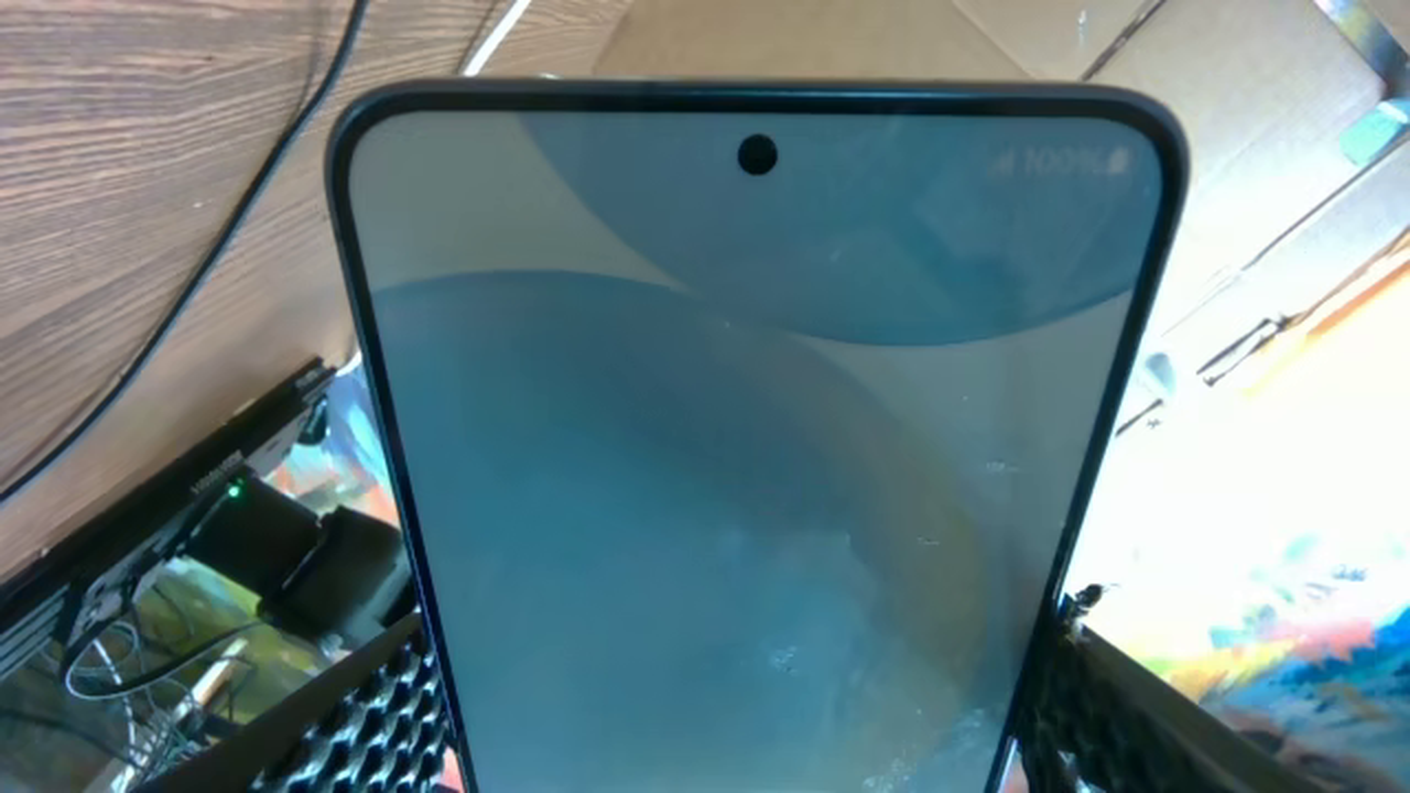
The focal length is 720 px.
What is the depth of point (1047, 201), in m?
0.063
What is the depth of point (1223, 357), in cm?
91.3
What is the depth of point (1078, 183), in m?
0.062
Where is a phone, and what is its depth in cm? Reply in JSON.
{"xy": [752, 309], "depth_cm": 6.8}
